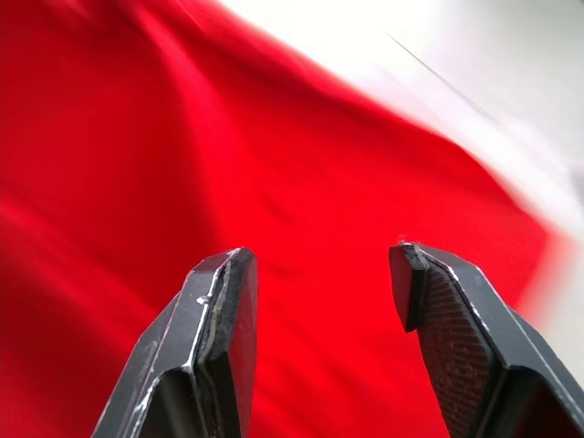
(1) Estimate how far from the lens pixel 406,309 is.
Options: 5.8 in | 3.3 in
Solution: 3.3 in
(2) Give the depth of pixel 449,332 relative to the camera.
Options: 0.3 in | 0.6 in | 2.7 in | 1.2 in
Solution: 2.7 in
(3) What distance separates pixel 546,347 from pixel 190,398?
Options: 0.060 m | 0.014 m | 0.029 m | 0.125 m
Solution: 0.060 m
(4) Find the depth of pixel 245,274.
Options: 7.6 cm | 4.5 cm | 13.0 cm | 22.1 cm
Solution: 7.6 cm
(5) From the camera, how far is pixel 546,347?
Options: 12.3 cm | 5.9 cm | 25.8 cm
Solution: 5.9 cm
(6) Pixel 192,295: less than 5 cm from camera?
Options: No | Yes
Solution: No
